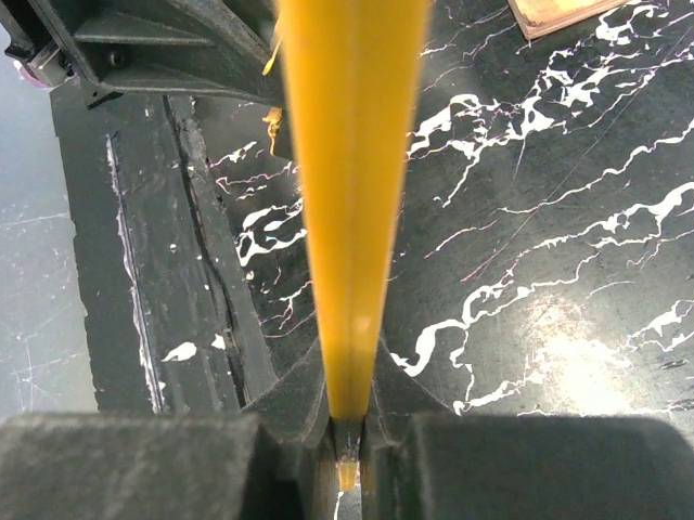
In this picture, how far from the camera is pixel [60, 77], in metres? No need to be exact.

0.18 metres

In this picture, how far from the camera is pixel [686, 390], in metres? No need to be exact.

0.25 metres

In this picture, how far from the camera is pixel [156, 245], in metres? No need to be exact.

0.40 metres

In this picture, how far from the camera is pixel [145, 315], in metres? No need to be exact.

0.38 metres

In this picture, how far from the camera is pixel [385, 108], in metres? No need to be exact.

0.05 metres

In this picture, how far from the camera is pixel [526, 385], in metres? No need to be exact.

0.28 metres

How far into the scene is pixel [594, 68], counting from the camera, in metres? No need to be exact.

0.32 metres

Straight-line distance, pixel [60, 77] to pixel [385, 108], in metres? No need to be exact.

0.18 metres

